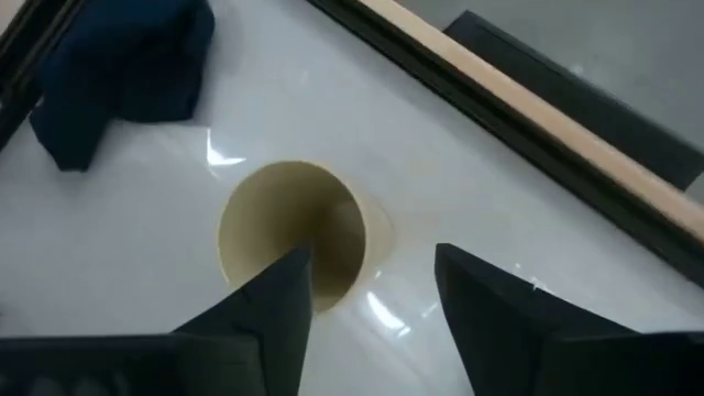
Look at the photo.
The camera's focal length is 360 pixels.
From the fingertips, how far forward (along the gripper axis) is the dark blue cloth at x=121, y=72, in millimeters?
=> ~273 mm
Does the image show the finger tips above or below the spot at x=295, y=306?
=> above
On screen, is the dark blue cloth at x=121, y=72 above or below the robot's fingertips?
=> above
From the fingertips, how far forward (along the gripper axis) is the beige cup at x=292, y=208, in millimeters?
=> ~124 mm
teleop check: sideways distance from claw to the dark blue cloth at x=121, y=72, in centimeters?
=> left: 23.7 cm
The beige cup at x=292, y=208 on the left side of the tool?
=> yes
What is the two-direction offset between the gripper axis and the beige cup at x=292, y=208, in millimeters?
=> left: 50 mm and down: 34 mm
